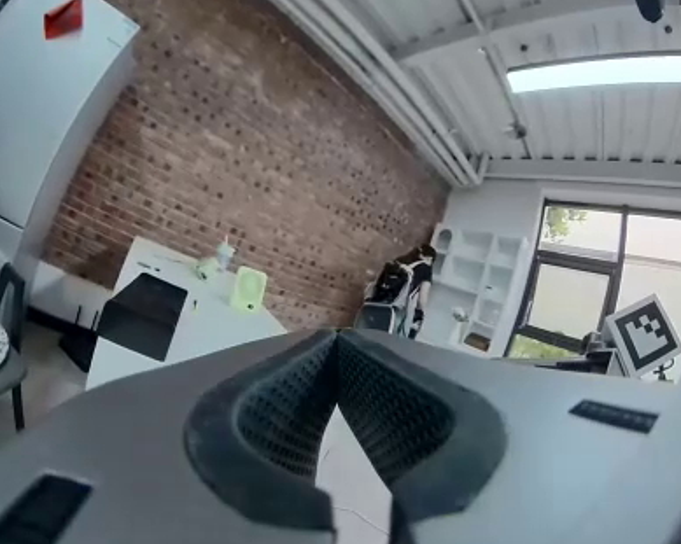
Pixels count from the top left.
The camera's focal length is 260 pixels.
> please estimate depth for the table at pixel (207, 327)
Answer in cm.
about 73 centimetres
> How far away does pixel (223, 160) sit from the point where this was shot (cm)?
about 149 centimetres
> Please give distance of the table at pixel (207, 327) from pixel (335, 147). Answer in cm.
about 176 centimetres
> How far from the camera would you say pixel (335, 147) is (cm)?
about 200 centimetres
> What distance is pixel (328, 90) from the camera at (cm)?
about 177 centimetres
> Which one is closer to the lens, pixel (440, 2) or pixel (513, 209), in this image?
pixel (440, 2)
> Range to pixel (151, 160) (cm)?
about 122 centimetres
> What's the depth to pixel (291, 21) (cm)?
about 138 centimetres
